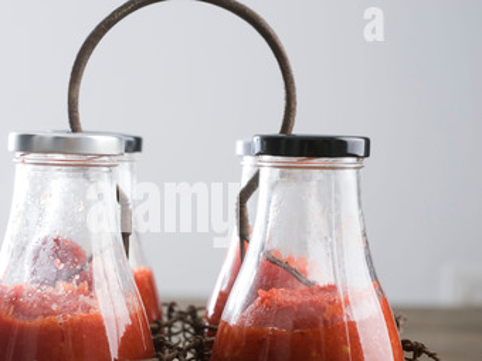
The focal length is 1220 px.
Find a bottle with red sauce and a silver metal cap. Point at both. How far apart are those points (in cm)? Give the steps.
Bottle with red sauce: pixel (60, 296), depth ≈ 53.3 cm
Silver metal cap: pixel (67, 143), depth ≈ 50.9 cm
Offset in the image plane ≈ 6.5 cm
Depth offset = 53.3 − 50.9 = 2.4 cm
Total distance = √(offset in the image plane² + depth offset²) = √(6.5² + 2.4²) = 6.9 cm
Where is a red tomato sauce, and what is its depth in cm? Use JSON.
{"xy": [309, 357], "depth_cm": 51.4}
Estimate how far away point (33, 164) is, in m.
0.532
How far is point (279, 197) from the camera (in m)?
0.536
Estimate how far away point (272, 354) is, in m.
0.519
